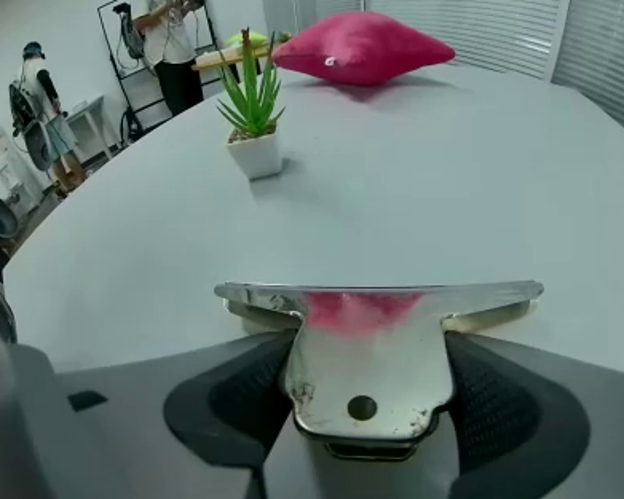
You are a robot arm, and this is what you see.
Any idea how far the pink cushion seen at column 361, row 50 is from the plant seen at column 249, row 118? Report lengths in cm.
25.7 cm.
What's the range from the camera to the plant seen at column 249, row 118? Report lengths in cm.
21.5 cm.
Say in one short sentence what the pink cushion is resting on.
The pink cushion is resting on the large white table.
Where along the depth axis is the grey table seen at column 527, row 204, counting from the camera? Report lengths in cm.
15.7 cm.
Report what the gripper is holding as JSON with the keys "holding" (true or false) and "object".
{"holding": true, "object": "shiny metal piece with a round hole"}
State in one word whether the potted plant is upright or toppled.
Upright
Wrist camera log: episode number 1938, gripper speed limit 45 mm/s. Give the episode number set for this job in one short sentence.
The episode number is 1938.
